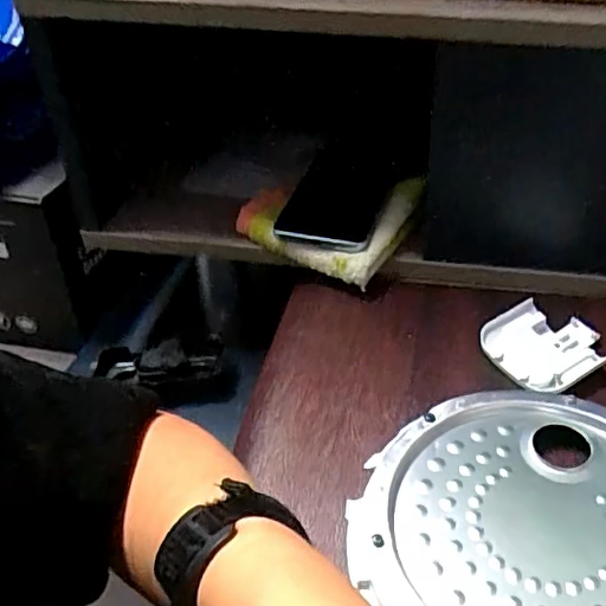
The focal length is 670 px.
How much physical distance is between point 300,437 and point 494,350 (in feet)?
0.491

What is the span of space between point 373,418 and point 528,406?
3.83 inches

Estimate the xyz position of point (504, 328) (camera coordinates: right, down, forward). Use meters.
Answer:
(0.144, 0.018, 0.466)

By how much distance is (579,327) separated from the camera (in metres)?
0.473

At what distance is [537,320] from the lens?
0.469 m

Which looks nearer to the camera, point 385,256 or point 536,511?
point 536,511

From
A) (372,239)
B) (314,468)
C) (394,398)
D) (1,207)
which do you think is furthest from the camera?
(1,207)

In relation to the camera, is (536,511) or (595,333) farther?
(595,333)

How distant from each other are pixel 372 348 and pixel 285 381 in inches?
2.63

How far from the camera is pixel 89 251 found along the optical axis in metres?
0.623

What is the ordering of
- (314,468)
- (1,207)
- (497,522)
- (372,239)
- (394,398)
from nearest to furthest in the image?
(497,522) → (314,468) → (394,398) → (372,239) → (1,207)

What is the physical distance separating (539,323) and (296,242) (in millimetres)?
199

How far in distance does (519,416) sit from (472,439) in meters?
0.035

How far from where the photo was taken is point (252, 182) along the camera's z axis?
2.031ft

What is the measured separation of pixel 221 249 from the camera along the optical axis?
22.56 inches

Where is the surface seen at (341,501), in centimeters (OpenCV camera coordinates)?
(2.2, 11.2, 37.3)

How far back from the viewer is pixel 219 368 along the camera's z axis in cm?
61.2

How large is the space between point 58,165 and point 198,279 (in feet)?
0.510

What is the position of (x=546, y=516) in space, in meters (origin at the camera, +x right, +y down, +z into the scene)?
(0.129, 0.113, 0.339)

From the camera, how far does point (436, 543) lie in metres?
0.329

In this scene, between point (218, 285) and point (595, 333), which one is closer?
point (595, 333)

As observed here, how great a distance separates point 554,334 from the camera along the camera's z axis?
46.7 cm

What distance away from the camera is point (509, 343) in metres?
0.458
